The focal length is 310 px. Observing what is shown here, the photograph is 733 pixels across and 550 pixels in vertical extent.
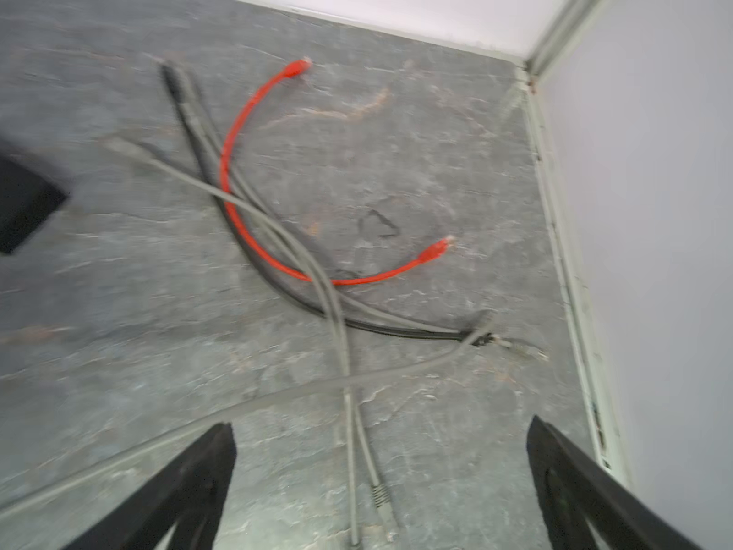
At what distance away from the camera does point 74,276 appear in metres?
0.284

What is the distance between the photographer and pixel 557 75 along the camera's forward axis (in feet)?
1.536

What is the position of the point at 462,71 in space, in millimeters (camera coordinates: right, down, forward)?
(145, -289, 451)

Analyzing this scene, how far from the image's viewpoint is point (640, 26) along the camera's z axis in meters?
0.352

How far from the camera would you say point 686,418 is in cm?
30.2

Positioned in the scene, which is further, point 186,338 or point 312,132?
point 312,132

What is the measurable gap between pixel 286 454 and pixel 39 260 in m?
0.266

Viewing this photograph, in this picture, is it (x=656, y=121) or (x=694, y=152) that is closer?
(x=694, y=152)

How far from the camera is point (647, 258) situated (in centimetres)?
34.2

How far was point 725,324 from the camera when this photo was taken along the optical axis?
27.6cm

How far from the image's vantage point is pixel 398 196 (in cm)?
36.8

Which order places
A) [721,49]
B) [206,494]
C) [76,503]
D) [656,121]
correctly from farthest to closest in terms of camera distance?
[656,121], [721,49], [76,503], [206,494]

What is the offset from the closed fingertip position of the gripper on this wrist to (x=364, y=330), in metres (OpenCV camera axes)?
(-0.005, 0.005, 0.220)

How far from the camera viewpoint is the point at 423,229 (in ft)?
1.186

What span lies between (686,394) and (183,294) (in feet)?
1.653

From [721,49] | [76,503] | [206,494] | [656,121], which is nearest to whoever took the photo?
[206,494]

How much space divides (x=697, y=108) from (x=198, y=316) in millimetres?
535

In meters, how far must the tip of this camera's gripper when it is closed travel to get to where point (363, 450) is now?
0.215

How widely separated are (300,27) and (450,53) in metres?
0.222

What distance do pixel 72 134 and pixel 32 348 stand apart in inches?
7.71

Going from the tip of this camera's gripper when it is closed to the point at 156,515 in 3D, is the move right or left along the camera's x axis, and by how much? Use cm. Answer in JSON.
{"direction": "left", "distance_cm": 4.7}

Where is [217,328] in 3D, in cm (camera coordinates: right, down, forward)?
(-13.5, 4.6, 29.2)

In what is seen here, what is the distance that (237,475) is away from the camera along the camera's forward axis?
10.41 inches

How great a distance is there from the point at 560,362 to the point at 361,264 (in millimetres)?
252

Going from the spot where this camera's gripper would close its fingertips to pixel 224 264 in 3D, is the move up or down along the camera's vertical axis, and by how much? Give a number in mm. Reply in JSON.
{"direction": "up", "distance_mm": 58}

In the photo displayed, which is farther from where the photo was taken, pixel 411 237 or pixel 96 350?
pixel 411 237

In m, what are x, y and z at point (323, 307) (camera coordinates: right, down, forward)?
(-0.042, 0.030, 0.314)
